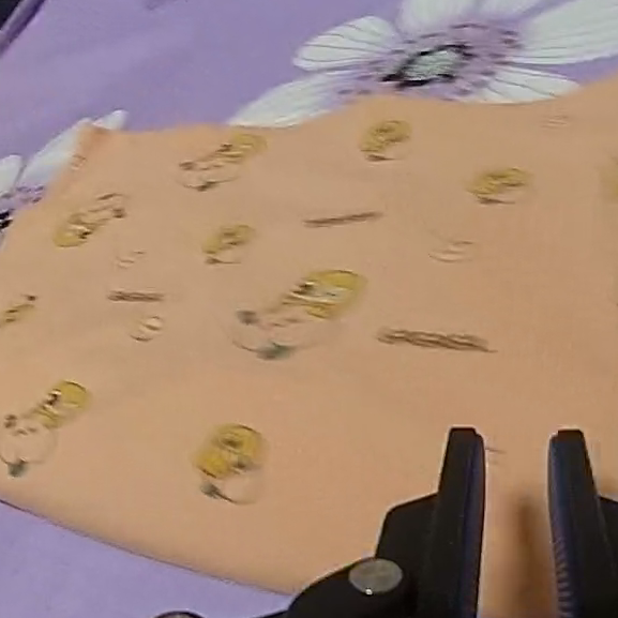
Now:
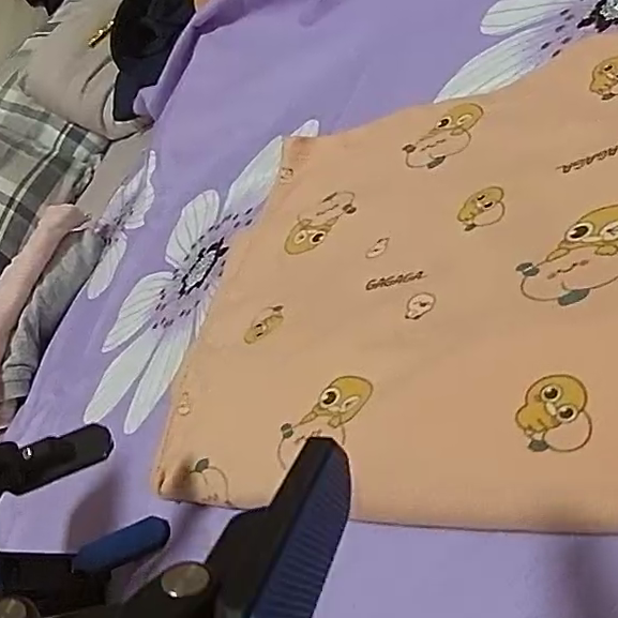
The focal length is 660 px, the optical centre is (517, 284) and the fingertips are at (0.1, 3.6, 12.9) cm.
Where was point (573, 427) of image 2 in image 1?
[246, 481]
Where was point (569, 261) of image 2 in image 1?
[284, 316]
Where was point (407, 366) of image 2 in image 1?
[122, 385]
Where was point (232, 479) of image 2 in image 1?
out of view
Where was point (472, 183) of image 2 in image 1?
[228, 216]
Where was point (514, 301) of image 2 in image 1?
[226, 344]
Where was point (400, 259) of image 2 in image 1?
[145, 276]
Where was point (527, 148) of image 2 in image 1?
[287, 193]
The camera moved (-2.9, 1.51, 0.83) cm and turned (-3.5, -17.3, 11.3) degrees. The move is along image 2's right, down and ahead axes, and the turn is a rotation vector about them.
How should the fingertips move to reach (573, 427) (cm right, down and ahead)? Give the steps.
In image 1: (246, 481)
Lens distortion: too large to triangulate
Depth ~ 19.2 cm
Right of the camera = (x - centre x) * depth / focal length = (573 - 517) * 19.2 / 660 = 1.6 cm
Down from the camera = (y - centre y) * depth / focal length = (427 - 284) * 19.2 / 660 = 4.2 cm
From the fingertips = (right, down, depth) - fingertips = (1.6, 4.2, 19.2) - (0.1, 3.6, 12.9) = (1.5, 0.6, 6.3) cm
Would closing now pinch that exact spot? no
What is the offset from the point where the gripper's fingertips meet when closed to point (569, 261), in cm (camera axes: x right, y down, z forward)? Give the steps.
In image 1: (284, 316)
Lens distortion: too large to triangulate
Depth ~ 23.5 cm
Right of the camera = (x - centre x) * depth / focal length = (569 - 517) * 23.5 / 660 = 1.9 cm
Down from the camera = (y - centre y) * depth / focal length = (261 - 284) * 23.5 / 660 = -0.8 cm
From the fingertips = (right, down, depth) - fingertips = (1.9, -0.8, 23.5) - (0.1, 3.6, 12.9) = (1.8, -4.4, 10.6) cm
Would closing now pinch that exact spot? no
